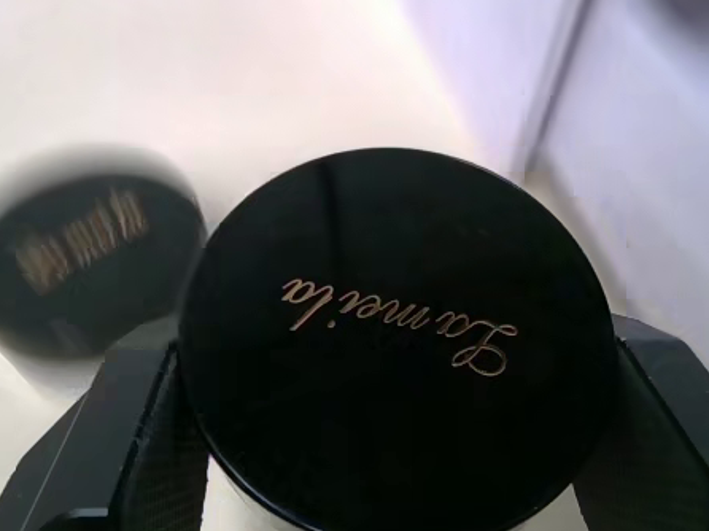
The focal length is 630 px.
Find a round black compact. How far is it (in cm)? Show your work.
Position in the image: (401, 356)
Opposite edges: (269, 182), (523, 521)
Apparent span = sqrt((523 - 269)^2 + (521 - 182)^2) = 424 px
True span: about 5.0 cm
Depth = focal length * true span / apparent span = 630 * 5.0 / 424 = 7.4 cm
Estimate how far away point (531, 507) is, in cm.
6.5
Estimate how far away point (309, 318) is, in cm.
7.4
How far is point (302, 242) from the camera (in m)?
0.079
